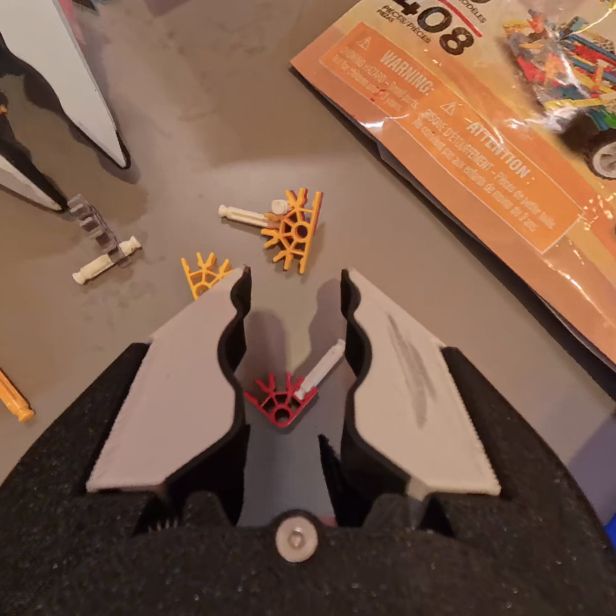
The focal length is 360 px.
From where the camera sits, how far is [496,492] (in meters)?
0.06

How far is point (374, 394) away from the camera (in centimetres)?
8.0

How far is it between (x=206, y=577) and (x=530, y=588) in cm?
4.2

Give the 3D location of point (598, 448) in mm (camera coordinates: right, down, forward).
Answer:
(130, 63, 165)

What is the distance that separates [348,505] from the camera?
0.16 metres

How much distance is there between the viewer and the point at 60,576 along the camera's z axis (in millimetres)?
50

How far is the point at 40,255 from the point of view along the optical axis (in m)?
0.17

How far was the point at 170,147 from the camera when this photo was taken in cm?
18.5

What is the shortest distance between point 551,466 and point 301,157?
168mm

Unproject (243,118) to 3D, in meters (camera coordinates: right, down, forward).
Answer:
(-0.035, -0.101, 0.190)

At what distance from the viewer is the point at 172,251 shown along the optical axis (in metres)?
0.17

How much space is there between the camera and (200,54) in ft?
0.64

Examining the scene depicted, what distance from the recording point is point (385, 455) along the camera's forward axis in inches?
2.66

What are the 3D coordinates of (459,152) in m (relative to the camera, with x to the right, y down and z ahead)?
(0.072, -0.074, 0.172)

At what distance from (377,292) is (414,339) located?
0.99 inches

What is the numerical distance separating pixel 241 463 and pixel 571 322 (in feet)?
0.51

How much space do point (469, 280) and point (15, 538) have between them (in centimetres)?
18.1
